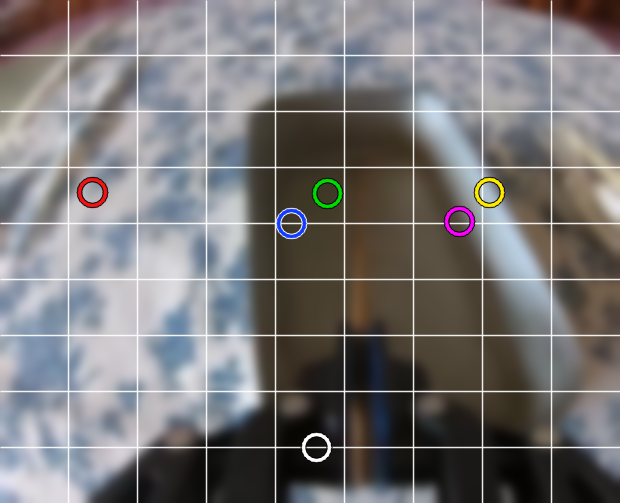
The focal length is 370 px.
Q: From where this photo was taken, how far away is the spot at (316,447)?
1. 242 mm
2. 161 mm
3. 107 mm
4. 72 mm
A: 4
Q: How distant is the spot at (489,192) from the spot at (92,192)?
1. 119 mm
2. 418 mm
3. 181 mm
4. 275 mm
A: 4
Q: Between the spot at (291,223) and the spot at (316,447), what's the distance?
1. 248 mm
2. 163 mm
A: 2
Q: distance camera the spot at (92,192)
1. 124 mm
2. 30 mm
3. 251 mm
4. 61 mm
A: 3
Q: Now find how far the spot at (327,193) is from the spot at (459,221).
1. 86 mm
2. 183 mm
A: 1
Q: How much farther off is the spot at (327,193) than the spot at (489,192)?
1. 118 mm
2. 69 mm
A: 2
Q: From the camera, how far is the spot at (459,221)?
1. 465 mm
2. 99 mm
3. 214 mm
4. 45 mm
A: 3
